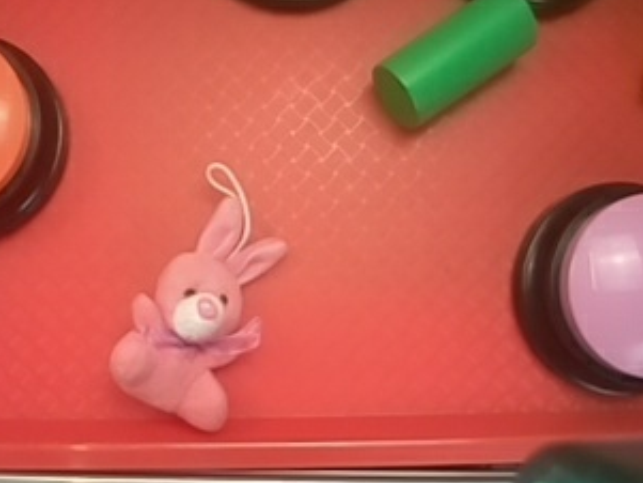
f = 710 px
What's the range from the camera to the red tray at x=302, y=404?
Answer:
The depth is 28.6 cm.
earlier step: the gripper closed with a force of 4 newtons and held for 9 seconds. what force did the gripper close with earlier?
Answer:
it closed with a force of 4 newtons.
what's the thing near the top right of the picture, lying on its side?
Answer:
a green cylinder
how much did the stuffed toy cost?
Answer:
can't tell from the photo
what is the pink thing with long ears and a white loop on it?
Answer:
it's a small plush bunny.
